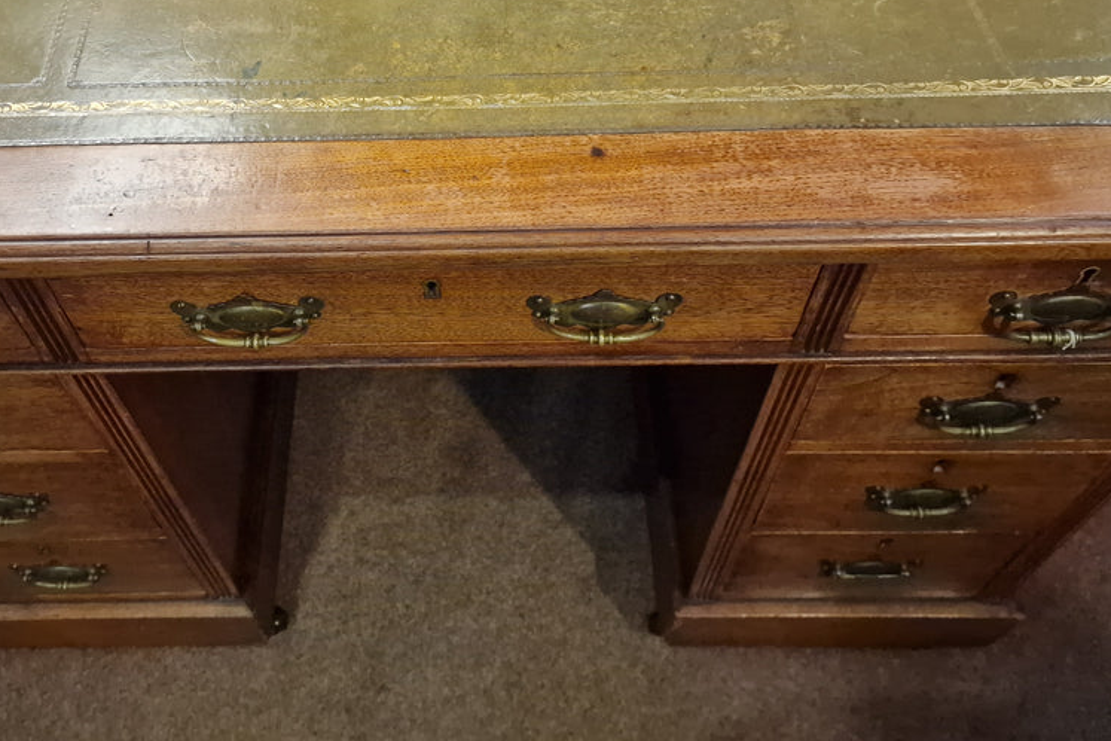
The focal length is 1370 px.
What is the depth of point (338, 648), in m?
1.38
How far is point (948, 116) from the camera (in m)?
0.82
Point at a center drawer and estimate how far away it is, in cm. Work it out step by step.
Position in the image: (435, 311)
Edge pixels: (69, 311), (808, 292)
Apparent span = √((808 − 69)² + (311 − 292)²) = 739 px
Actual span ≈ 47.3 cm
Depth = focal length × actual span / apparent span = 1370 × 47.3 / 739 = 87.7 cm
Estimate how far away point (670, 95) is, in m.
0.84
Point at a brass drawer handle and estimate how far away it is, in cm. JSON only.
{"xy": [1064, 313], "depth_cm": 85.2}
